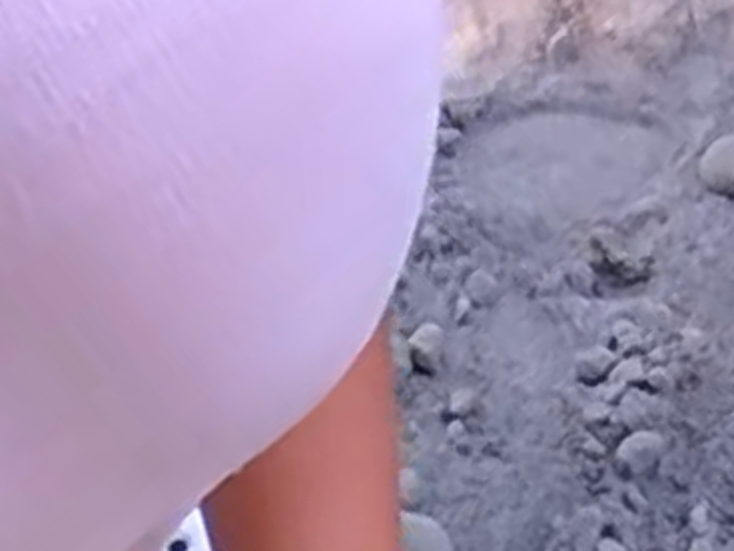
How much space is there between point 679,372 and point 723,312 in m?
0.040

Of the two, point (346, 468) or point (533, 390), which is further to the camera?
point (533, 390)

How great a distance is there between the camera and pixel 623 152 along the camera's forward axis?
2.101 feet

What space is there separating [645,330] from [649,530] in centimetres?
9.2

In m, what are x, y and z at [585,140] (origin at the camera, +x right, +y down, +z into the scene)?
(0.109, -0.067, 0.652)

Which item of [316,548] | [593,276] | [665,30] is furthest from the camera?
[665,30]

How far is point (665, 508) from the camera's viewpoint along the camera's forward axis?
52.0cm

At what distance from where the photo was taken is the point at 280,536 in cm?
38.5

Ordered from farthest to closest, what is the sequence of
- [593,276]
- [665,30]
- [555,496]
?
[665,30], [593,276], [555,496]

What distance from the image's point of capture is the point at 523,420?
552 mm

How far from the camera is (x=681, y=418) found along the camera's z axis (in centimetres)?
53.8

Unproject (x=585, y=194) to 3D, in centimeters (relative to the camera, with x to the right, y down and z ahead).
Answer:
(10.6, -3.9, 63.1)

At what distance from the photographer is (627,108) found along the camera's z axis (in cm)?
65.9

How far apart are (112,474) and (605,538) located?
37.0 centimetres

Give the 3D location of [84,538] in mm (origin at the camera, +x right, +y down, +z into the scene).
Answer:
(-38, 36, 183)

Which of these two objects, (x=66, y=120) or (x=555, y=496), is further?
(x=555, y=496)

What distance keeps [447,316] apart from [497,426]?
0.062 meters

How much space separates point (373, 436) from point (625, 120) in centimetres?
30.8

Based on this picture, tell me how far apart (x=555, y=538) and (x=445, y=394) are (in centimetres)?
8.3

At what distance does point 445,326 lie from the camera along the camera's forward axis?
0.587 m

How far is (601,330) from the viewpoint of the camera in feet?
1.896

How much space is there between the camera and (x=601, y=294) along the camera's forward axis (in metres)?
0.595

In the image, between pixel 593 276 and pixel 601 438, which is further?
pixel 593 276
